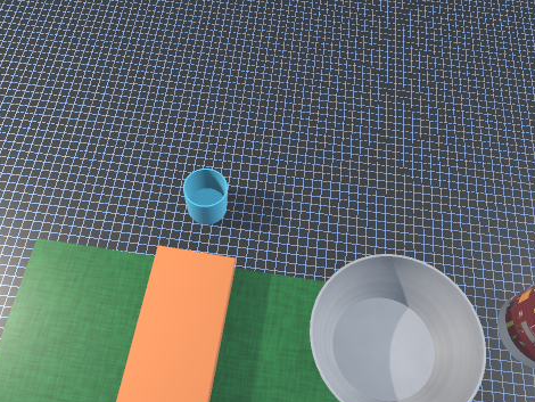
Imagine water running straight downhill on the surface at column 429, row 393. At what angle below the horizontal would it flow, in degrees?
54

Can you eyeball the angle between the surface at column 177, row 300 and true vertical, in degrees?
90

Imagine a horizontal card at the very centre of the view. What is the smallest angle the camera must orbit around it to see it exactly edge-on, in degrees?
62

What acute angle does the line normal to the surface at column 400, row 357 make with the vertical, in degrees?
0

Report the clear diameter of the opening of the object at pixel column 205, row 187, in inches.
1.5

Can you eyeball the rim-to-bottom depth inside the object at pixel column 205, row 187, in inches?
1.3

